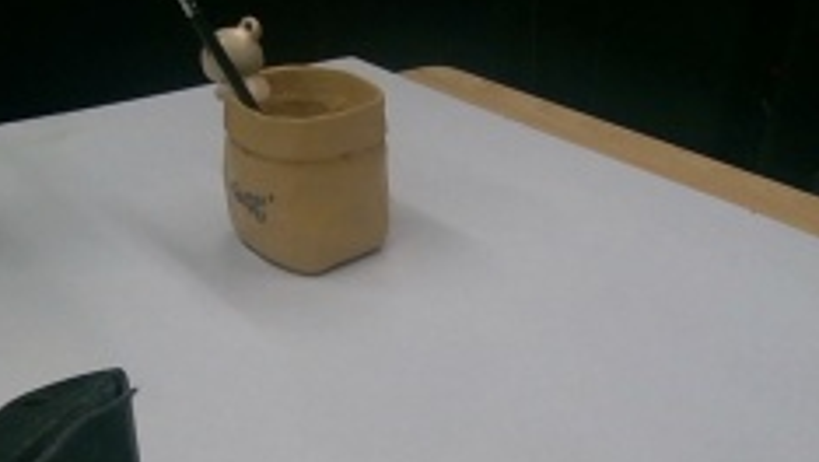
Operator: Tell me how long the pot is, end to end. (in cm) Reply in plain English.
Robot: It's 10.7 cm long.
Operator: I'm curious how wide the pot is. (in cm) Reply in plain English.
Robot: That'd be about 7.6 cm.
